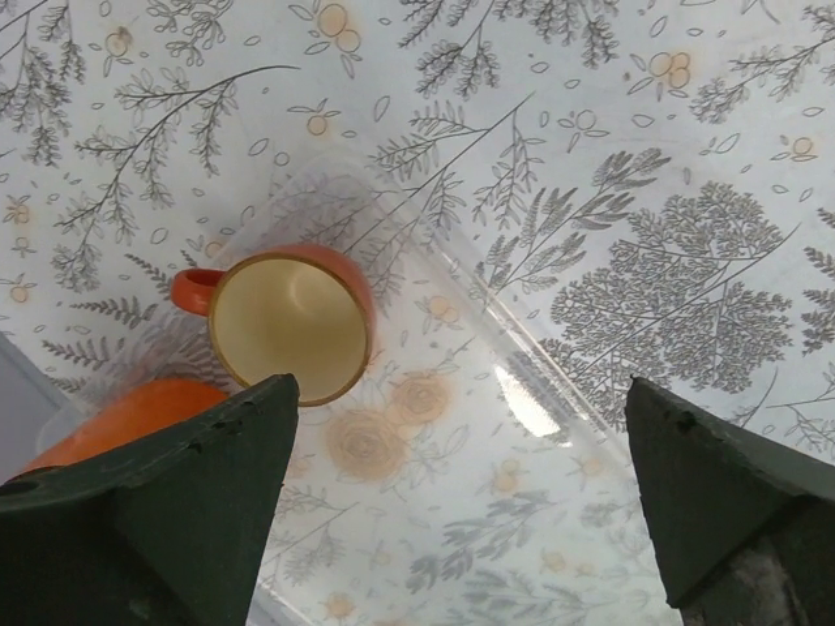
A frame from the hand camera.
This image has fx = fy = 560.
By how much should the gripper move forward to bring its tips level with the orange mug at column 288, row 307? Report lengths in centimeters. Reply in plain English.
To be level with the orange mug at column 288, row 307, the gripper must still advance 6.9 centimeters.

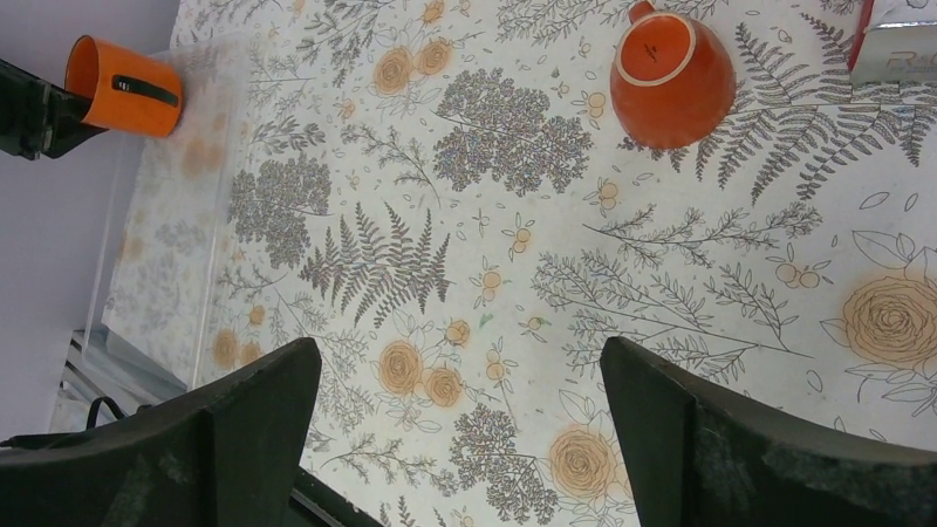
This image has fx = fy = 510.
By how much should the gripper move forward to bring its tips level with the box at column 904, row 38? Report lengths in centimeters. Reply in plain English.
To be level with the box at column 904, row 38, the gripper must still advance 13.4 centimeters.

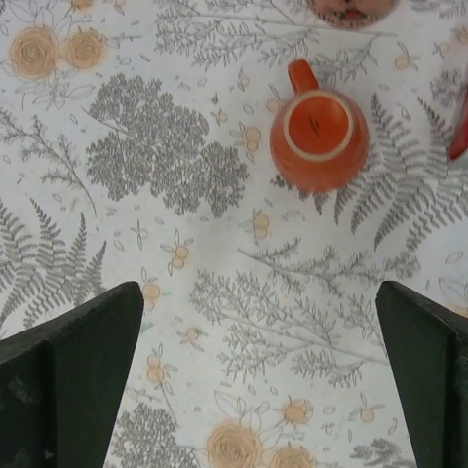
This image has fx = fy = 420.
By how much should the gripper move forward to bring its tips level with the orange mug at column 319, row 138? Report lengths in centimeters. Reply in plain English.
To be level with the orange mug at column 319, row 138, the gripper must still advance 11.0 centimeters.

